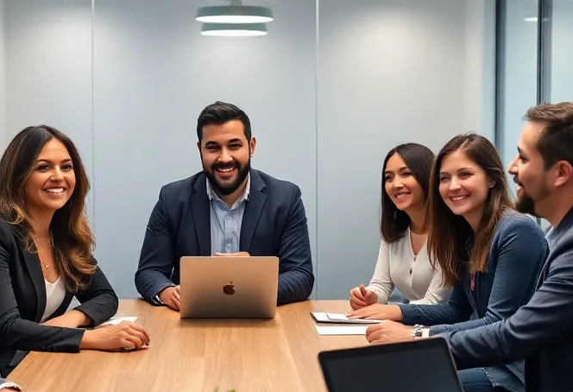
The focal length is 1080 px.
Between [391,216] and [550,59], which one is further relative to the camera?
[550,59]

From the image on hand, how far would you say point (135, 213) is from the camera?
22.6 ft

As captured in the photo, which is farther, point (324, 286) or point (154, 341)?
point (324, 286)

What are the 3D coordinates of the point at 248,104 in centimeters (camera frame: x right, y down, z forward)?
(-25, -59, 694)

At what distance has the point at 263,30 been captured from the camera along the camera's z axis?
22.8 ft

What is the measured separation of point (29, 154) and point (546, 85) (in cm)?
457

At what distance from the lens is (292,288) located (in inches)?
168

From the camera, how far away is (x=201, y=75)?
22.7 ft

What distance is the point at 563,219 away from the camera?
2.97 meters

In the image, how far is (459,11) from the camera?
7.10 metres

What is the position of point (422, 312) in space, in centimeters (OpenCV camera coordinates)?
(48, 41, 384)

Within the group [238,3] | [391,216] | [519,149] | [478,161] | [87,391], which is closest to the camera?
[87,391]

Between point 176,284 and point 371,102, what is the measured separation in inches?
114

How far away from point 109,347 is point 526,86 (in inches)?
192

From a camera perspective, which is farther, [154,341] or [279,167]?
[279,167]

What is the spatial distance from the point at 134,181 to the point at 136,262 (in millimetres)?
518

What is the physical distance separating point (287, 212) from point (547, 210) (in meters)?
1.72

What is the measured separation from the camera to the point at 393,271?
4.52 metres

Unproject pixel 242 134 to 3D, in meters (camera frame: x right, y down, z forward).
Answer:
(-0.19, -0.26, 4.59)

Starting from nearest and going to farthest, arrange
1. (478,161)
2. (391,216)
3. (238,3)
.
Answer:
(478,161), (391,216), (238,3)

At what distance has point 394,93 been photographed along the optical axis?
7026 mm

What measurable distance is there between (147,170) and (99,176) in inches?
12.2

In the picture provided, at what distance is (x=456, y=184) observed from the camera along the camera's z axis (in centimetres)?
367
